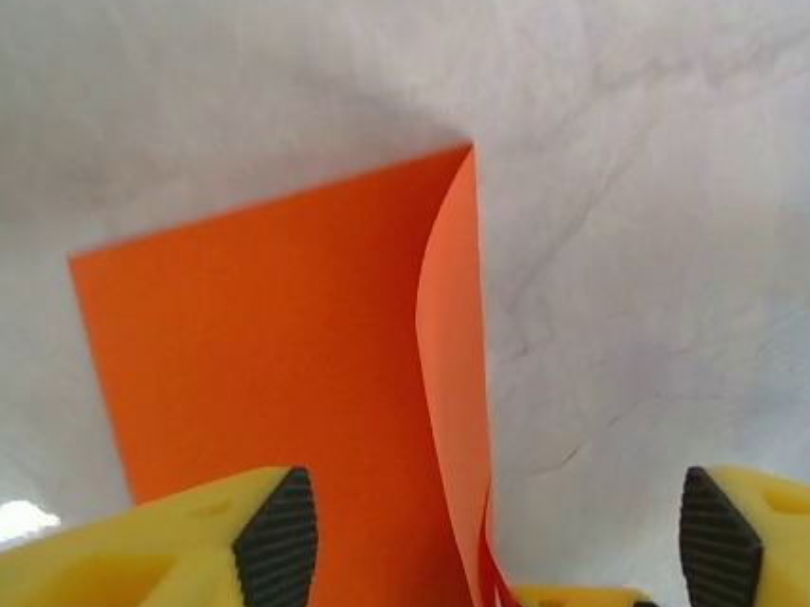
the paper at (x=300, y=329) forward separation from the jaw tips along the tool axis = 67 millimetres
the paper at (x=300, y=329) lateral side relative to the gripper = left
